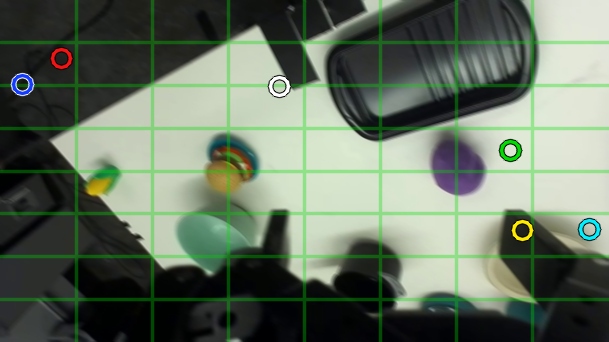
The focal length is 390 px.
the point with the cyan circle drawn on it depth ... 23 in
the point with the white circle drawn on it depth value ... 25 in
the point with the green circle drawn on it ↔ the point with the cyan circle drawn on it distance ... 7 in
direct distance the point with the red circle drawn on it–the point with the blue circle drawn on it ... 15 in
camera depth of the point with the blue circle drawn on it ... 83 in
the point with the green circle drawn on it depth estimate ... 22 in
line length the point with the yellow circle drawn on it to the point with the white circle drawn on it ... 21 in
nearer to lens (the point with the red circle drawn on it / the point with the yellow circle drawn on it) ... the point with the yellow circle drawn on it
